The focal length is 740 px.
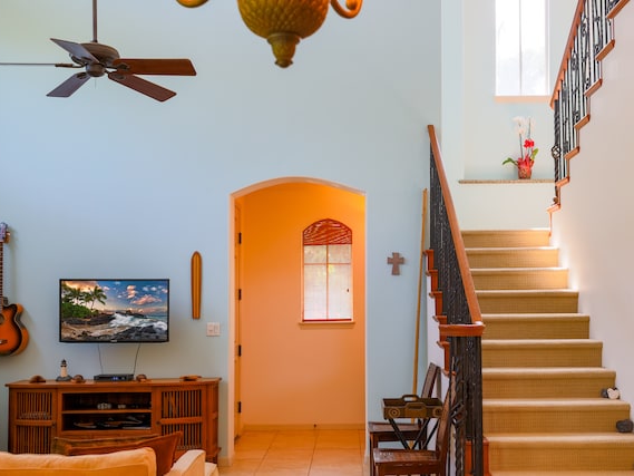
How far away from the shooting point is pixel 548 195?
27.2 feet

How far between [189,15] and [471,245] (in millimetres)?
3349

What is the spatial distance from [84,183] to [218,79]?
61.0 inches

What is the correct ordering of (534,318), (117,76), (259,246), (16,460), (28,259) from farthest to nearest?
(259,246) > (28,259) > (534,318) > (117,76) > (16,460)

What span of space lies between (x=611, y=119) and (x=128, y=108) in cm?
412

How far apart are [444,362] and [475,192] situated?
11.4 ft

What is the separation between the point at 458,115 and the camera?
827cm

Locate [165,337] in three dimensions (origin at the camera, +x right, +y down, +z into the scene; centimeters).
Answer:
(-131, 86, 640)

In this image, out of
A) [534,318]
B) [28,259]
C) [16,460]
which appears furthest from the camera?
[28,259]

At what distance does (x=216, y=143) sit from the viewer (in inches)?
266

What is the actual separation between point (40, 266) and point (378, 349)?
3.13m

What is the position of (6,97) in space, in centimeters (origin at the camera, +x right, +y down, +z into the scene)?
(-284, -128, 677)

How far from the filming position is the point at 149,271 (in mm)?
6686

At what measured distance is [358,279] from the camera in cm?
846

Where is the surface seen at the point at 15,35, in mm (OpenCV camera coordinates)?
(-2756, -1851, 6769)

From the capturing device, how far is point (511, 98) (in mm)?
8937

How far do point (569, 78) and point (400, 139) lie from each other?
1.55m

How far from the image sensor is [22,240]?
22.0ft

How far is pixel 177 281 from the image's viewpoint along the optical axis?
6669 millimetres

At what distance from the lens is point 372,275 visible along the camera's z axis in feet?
21.8

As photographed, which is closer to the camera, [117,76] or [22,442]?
[117,76]

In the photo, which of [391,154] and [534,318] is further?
[391,154]
